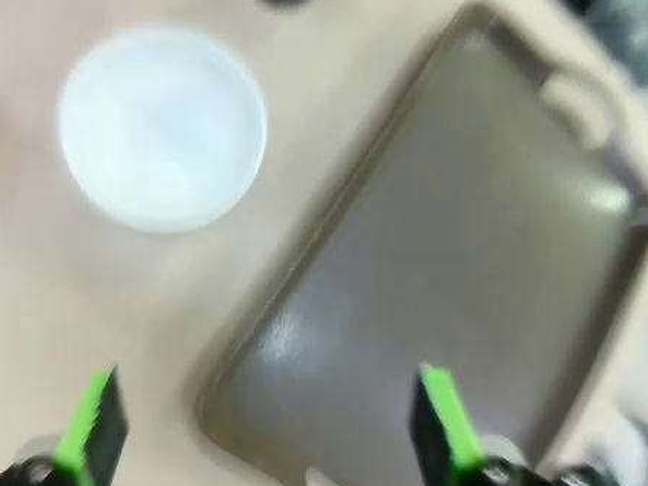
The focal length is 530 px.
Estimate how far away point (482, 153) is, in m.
0.38
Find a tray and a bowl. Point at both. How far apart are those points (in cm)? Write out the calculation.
Tray: at (475, 253), depth: about 37.8 cm
Bowl: at (161, 127), depth: about 33.0 cm
Gap across the image: about 24.0 cm
Depth gap = 37.8 - 33.0 = 4.8 cm
Total distance = sqrt(gap across the image^2 + depth gap^2) = sqrt(24.0^2 + 4.8^2) = 24.5 cm
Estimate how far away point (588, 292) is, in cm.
40.7
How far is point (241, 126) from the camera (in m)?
0.34
